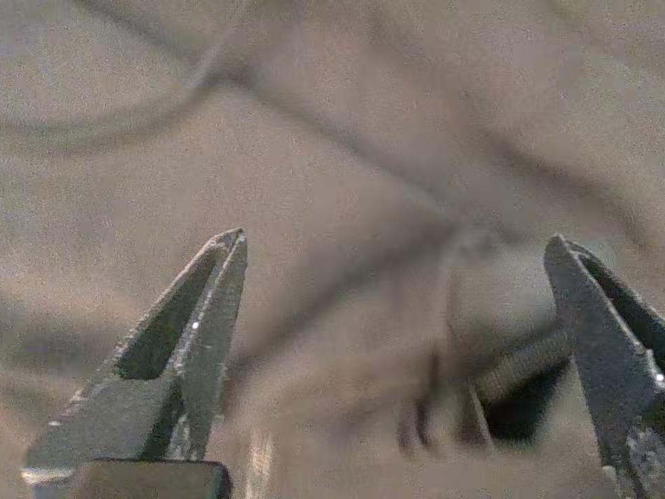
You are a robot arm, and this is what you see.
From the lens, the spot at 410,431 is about 181 mm away.
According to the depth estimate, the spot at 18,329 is 201 mm from the camera.
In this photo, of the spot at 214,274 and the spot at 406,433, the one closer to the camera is the spot at 214,274.
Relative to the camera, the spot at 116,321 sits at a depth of 193 mm.
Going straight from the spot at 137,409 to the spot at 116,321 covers 141 mm.
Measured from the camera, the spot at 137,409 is 67 mm away.
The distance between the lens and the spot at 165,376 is 73 mm.
